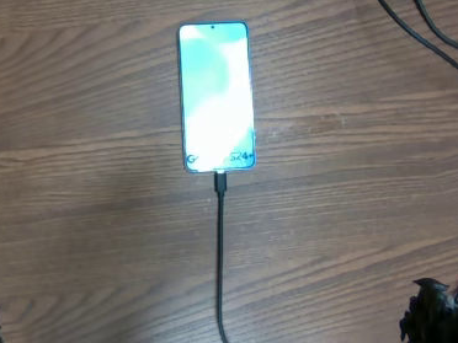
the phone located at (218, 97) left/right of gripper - Right
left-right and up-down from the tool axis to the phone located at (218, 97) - 3.0 centimetres right; 4.4 centimetres down
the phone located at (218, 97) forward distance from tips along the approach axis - 34.6 centimetres
